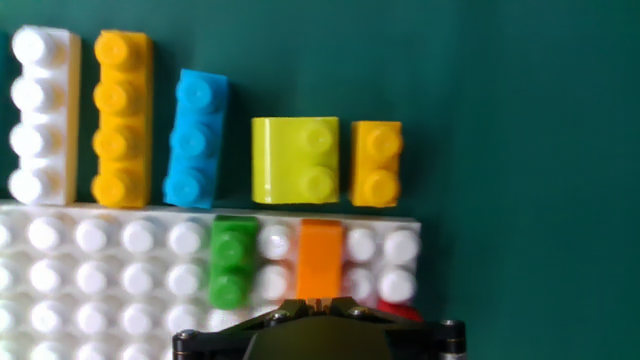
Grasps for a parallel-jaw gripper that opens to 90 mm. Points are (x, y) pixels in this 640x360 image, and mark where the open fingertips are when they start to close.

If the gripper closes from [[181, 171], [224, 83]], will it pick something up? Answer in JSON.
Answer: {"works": false, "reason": "too_narrow"}

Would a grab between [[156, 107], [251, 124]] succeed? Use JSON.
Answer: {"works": true}

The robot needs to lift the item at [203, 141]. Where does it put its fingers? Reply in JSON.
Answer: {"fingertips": [[163, 133], [237, 145]]}

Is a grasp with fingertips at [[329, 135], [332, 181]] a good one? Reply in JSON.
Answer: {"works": false, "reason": "too_narrow"}

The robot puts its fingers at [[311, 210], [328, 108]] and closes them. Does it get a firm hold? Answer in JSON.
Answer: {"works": true}

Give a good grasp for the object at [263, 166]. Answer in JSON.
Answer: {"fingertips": [[292, 109], [302, 209]]}

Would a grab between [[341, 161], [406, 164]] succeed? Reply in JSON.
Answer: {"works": true}

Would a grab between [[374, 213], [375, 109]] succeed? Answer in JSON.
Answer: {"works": true}

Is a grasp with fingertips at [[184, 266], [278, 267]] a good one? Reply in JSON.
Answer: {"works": true}

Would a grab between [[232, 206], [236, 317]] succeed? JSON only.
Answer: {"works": true}

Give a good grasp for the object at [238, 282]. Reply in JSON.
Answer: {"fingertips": [[197, 262], [266, 262]]}

